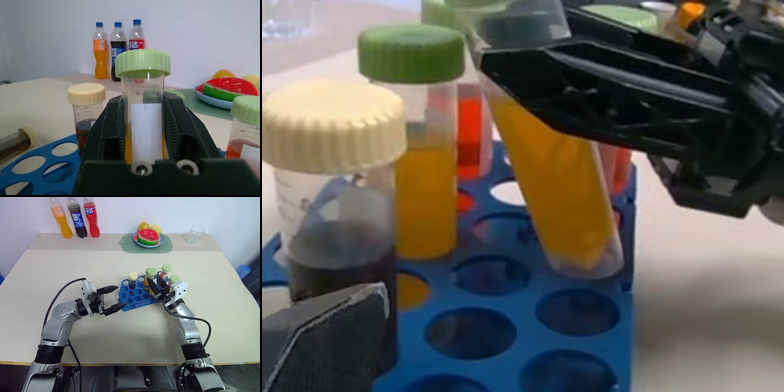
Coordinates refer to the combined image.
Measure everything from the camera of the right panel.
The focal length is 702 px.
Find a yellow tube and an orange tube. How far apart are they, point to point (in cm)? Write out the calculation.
Yellow tube: pixel (538, 155), depth ≈ 23.0 cm
Orange tube: pixel (421, 165), depth ≈ 24.3 cm
Difference in the image plane ≈ 4.1 cm
Depth difference = 24.3 − 23.0 = 1.3 cm
Straight-line distance = √(difference in the image plane² + depth difference²) = √(4.1² + 1.3²) = 4.3 cm
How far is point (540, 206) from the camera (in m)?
0.242
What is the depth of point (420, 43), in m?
0.223
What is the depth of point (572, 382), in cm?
21.1
